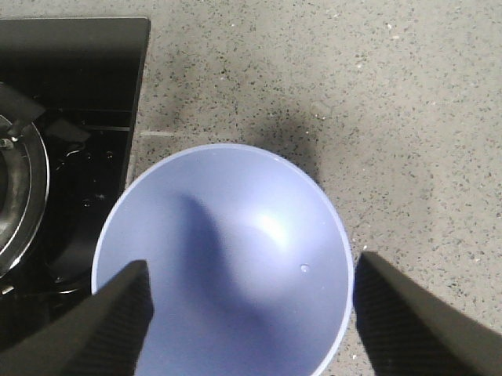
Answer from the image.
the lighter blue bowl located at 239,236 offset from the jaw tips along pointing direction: 149 mm
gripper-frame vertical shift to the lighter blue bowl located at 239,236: down 67 mm
